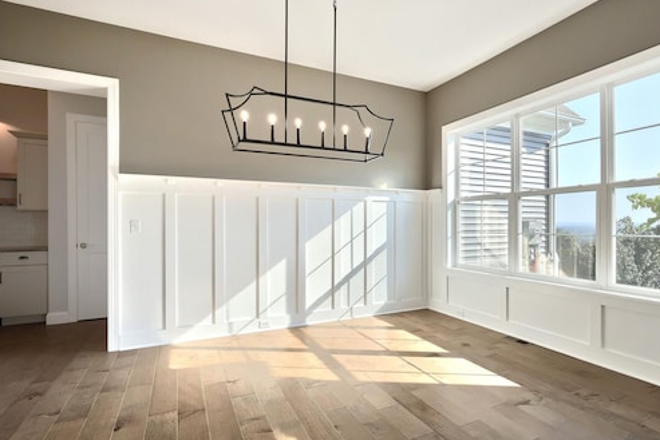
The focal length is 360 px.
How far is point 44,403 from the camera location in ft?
8.44

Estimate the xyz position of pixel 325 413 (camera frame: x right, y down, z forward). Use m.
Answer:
(-0.02, 1.24, 2.30)

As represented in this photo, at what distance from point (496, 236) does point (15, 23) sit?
5089 mm

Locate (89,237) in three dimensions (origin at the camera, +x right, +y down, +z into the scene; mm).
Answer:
(-2987, 224, 4798)

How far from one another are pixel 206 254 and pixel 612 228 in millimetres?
3836

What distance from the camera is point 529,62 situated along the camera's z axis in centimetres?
359

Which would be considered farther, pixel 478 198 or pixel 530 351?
pixel 478 198

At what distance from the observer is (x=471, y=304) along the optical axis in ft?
14.0

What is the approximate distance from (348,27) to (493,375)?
11.1ft

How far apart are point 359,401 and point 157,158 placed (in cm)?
301

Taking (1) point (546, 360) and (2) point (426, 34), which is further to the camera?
(2) point (426, 34)

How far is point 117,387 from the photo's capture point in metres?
2.79

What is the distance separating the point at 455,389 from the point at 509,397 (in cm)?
36

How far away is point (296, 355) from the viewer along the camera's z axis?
3.35 metres

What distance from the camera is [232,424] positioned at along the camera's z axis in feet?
7.26

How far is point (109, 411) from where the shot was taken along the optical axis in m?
2.43

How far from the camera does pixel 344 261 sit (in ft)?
14.8

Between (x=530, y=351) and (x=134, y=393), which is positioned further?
(x=530, y=351)

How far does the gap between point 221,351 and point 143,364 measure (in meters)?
0.63

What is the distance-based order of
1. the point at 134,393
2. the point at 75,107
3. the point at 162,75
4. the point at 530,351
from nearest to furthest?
1. the point at 134,393
2. the point at 530,351
3. the point at 162,75
4. the point at 75,107

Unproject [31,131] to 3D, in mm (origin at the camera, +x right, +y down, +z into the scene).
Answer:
(-3771, -1118, 4972)

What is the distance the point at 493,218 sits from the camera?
4.16 metres

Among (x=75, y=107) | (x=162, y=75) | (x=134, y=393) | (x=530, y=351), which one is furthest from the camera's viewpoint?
(x=75, y=107)
